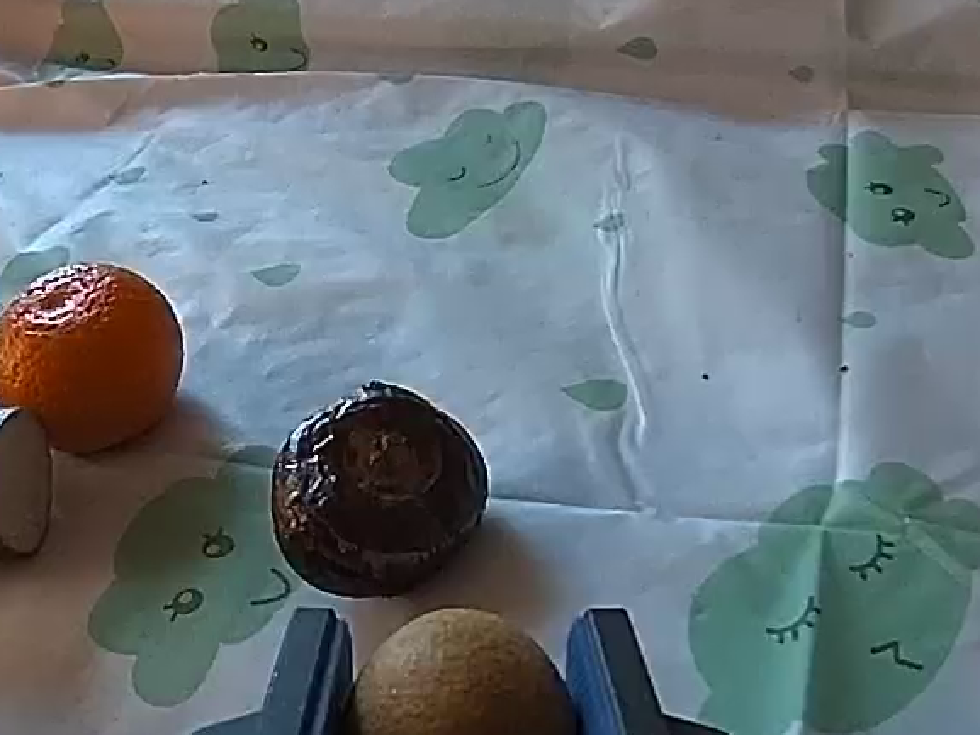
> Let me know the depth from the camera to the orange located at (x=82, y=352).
Estimated at 21.8 centimeters.
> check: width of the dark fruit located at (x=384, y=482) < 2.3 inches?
Yes
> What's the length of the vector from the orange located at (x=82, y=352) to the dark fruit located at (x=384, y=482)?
It comes to 8.1 centimeters.
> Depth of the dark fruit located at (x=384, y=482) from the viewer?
Depth: 18.3 centimeters.
